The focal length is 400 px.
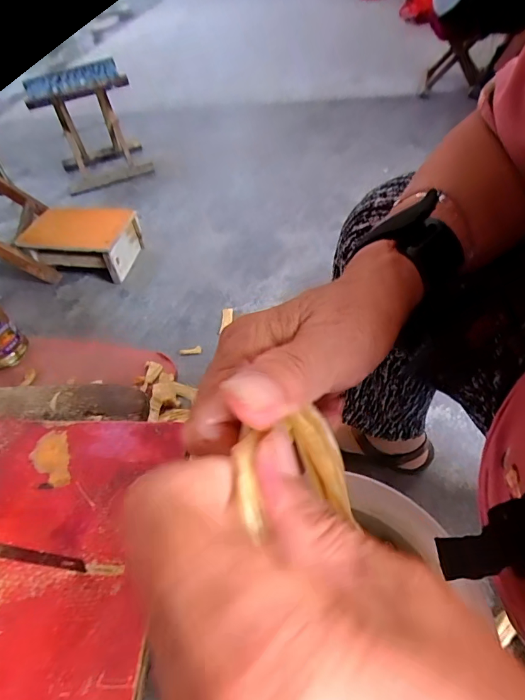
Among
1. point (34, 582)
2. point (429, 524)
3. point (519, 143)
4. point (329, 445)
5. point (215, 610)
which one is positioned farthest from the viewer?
point (429, 524)

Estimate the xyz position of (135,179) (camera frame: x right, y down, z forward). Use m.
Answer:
(-0.440, -0.591, 1.393)

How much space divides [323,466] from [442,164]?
226 mm

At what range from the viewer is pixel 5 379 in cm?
90.1

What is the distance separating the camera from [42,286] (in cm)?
107.7

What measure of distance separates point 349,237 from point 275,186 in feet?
3.510

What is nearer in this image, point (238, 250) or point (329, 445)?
point (329, 445)

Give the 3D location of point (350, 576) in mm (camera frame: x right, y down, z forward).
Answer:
(20, 52, 93)

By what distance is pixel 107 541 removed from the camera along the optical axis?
0.643ft

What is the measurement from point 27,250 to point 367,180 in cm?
114.1

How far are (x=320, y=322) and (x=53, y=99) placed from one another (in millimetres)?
1372

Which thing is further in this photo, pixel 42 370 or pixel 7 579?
pixel 42 370

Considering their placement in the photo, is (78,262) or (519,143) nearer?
(519,143)

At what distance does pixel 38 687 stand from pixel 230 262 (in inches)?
39.37

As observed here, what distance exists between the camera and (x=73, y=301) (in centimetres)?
103.3

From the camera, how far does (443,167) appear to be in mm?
259

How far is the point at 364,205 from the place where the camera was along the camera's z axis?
1.133ft

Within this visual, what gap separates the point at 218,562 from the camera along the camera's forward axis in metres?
0.074

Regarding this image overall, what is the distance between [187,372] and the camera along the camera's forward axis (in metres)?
0.843

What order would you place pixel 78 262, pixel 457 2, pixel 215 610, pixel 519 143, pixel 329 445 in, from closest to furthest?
pixel 215 610 < pixel 329 445 < pixel 519 143 < pixel 78 262 < pixel 457 2

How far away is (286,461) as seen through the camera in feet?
0.379

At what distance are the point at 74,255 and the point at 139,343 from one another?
0.332 m

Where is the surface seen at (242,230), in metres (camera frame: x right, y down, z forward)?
(-0.059, -0.344, 1.157)
